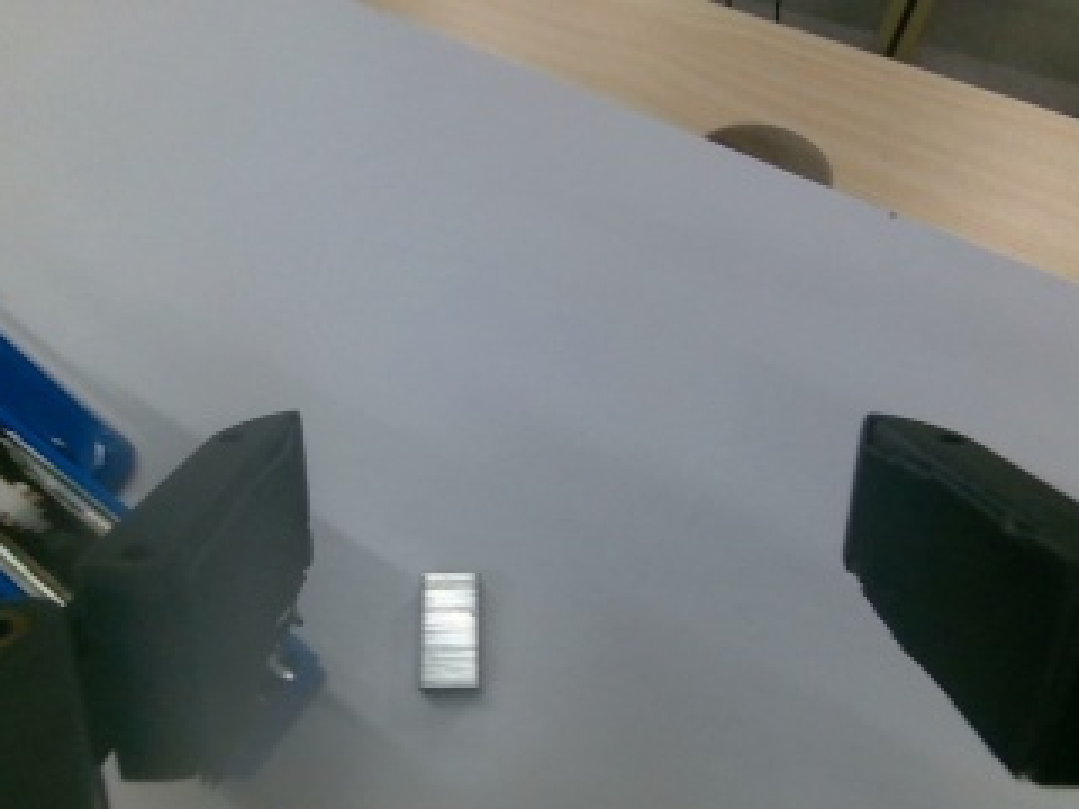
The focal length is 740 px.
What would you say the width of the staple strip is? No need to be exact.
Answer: 12 millimeters
